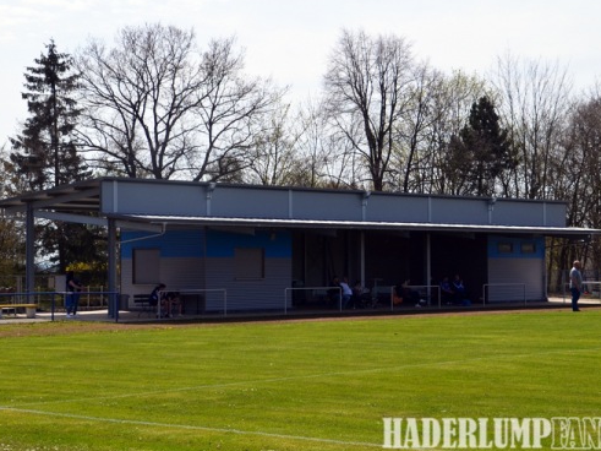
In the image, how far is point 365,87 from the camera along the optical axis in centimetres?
7259

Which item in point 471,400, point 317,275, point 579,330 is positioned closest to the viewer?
point 471,400

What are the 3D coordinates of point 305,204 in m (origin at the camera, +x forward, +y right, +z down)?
(44.07, 0.19, -0.82)

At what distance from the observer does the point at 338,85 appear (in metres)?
72.7

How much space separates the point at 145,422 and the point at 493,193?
63.5 metres

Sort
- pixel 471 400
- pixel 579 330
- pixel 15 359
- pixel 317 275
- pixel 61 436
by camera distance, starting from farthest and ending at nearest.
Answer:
1. pixel 317 275
2. pixel 579 330
3. pixel 15 359
4. pixel 471 400
5. pixel 61 436

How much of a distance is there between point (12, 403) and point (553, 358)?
9.43 meters

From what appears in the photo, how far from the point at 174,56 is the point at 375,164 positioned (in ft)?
48.0

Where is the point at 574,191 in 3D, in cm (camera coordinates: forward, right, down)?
(7030, 1687, -207)

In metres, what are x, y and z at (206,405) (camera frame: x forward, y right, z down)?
(14.60, -1.20, 2.28)

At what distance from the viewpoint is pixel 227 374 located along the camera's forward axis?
59.3 ft

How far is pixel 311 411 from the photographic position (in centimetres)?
1384

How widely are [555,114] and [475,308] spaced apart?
3392 cm

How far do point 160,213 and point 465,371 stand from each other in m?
23.3

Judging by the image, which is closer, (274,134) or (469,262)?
(469,262)

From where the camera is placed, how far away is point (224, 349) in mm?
23022

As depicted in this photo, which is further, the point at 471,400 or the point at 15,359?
the point at 15,359

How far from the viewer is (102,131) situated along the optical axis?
215ft

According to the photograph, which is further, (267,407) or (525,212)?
(525,212)

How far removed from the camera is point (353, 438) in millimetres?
11870

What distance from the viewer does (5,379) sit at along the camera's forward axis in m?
17.9

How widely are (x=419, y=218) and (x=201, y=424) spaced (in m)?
35.2

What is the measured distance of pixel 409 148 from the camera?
241 ft
